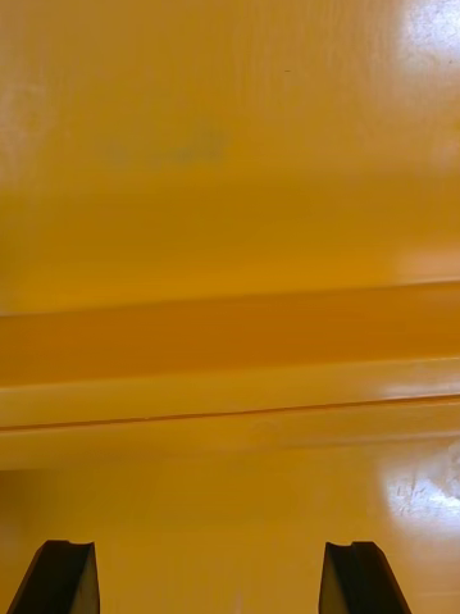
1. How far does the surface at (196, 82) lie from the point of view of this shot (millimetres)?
195
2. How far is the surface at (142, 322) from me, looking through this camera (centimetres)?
20.7
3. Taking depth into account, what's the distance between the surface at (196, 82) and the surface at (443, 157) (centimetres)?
10.3
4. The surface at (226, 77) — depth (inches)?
7.7
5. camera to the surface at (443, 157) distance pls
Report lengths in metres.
0.207
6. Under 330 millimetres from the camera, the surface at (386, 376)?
Yes.
